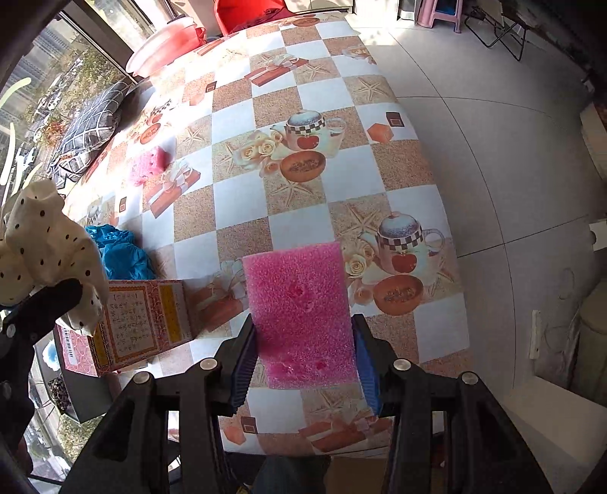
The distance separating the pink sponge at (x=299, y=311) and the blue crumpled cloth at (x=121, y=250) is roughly 28.1 centimetres.
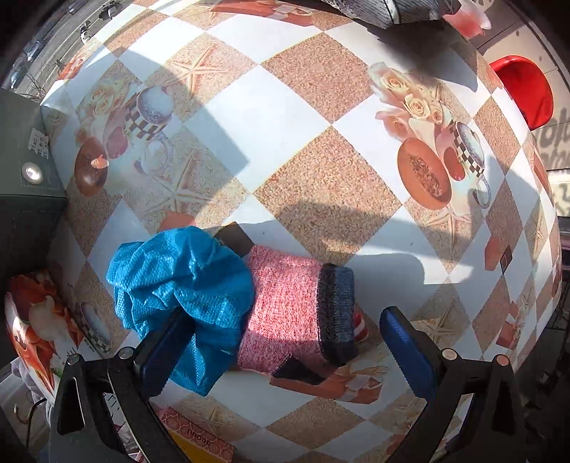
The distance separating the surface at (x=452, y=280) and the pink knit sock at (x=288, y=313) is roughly 13.0 centimetres.
